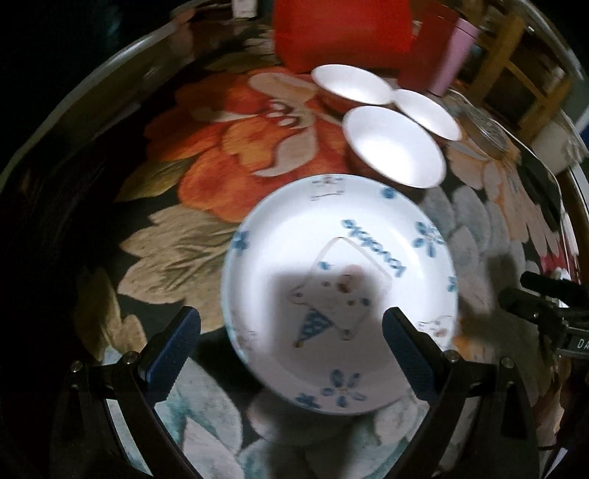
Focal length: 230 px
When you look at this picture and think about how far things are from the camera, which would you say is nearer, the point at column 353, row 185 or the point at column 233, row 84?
the point at column 353, row 185
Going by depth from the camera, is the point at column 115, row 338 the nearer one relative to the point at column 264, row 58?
yep
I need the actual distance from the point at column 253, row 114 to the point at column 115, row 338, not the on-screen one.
29.4 centimetres
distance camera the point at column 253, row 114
25.2 centimetres
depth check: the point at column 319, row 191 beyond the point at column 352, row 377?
yep
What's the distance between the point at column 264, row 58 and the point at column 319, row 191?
35.7 centimetres
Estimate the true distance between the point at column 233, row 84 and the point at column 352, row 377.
39.9 centimetres
